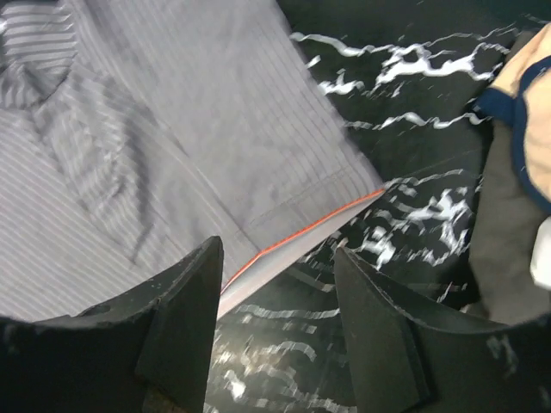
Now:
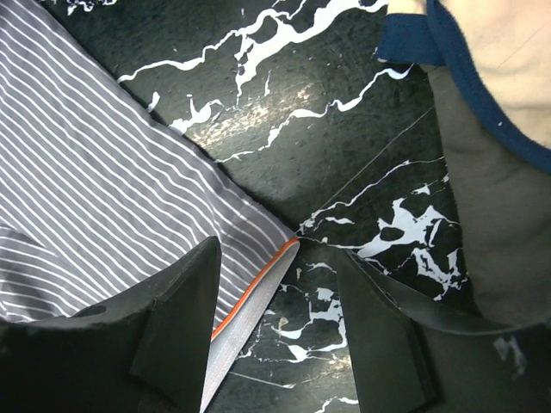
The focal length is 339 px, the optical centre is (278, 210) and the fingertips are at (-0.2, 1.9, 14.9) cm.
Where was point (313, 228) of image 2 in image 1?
[391, 188]
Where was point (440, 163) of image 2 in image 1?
[478, 178]
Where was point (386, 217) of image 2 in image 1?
[437, 196]
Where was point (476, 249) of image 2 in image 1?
[480, 233]
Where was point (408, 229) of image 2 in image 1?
[446, 208]
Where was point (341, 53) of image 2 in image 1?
[450, 93]
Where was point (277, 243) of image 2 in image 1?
[367, 189]
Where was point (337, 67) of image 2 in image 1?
[444, 100]
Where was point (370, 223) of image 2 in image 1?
[426, 197]
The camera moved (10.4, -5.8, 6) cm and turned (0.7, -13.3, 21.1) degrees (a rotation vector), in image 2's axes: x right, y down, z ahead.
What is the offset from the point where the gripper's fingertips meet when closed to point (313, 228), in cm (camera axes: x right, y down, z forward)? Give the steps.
Match in image 1: (391, 188)
Lens distortion: small
With the camera's turn undone = (391, 188) rotated by (-0.7, 13.3, -21.1) degrees = (468, 131)
Parallax in x = 468 - 313 = 155 px
Pixels from centre = 468 - 278 = 190 px
Depth = (focal length × move right - pixels from centre × move ahead) / parallax = (339 × 10.4 - 190 × 6) / 155 = (3525.6 - 1140) / 155 = 2385.6 / 155 = 15.4 cm
Right of the camera = (x - centre x) × depth / focal length = (313 - 278) × 15.4 / 339 = 1.6 cm
Down from the camera = (y - centre y) × depth / focal length = (228 - 210) × 15.4 / 339 = 0.8 cm
Offset = (right, down, depth) - fingertips = (1.6, 0.8, 15.4) - (-0.2, 1.9, 14.9) = (1.8, -1.1, 0.5) cm
Would closing now pinch that exact spot? maybe
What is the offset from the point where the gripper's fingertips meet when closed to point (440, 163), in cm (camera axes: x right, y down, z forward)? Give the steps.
Match in image 1: (478, 178)
Lens distortion: small
With the camera's turn undone = (478, 178) rotated by (-0.7, 13.3, -21.1) degrees = (570, 78)
Parallax in x = 570 - 440 = 130 px
Pixels from centre = 570 - 278 = 292 px
Depth = (focal length × move right - pixels from centre × move ahead) / parallax = (339 × 10.4 - 292 × 6) / 130 = (3525.6 - 1752) / 130 = 1773.6 / 130 = 13.6 cm
Right of the camera = (x - centre x) × depth / focal length = (440 - 278) × 13.6 / 339 = 6.5 cm
Down from the camera = (y - centre y) × depth / focal length = (163 - 210) × 13.6 / 339 = -1.9 cm
Offset = (right, down, depth) - fingertips = (6.5, -1.9, 13.6) - (-0.2, 1.9, 14.9) = (6.7, -3.8, -1.3) cm
Would closing now pinch that exact spot? no
